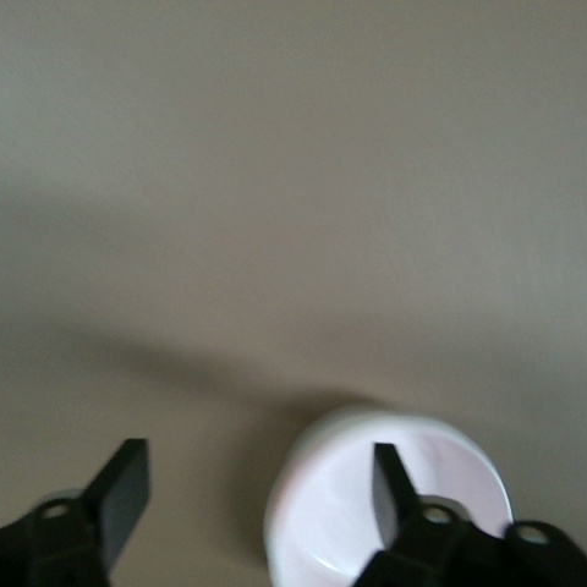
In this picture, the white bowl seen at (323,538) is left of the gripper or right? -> Right.
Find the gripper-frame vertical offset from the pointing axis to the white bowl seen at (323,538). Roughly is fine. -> 6 cm down.
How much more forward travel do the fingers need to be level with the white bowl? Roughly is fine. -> 6 cm.
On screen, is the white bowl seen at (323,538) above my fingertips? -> No.
